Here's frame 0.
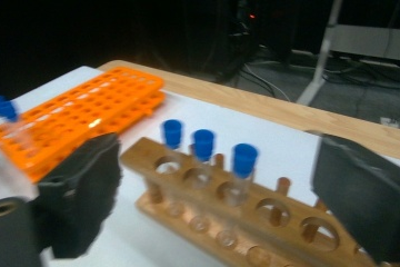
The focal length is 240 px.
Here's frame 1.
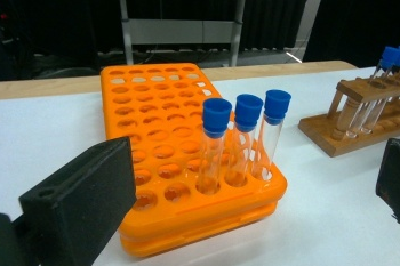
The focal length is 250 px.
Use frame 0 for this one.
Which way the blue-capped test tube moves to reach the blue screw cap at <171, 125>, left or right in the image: left.
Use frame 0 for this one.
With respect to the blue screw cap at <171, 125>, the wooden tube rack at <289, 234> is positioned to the right in the frame.
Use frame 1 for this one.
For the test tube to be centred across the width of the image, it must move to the left.
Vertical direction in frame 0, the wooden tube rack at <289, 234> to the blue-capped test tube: up.
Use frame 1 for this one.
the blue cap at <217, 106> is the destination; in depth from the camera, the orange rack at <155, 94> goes closer
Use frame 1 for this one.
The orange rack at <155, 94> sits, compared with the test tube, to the left in the photo.
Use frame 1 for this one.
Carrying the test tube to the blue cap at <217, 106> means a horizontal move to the left in the frame.
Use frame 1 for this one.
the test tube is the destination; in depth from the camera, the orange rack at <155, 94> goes closer
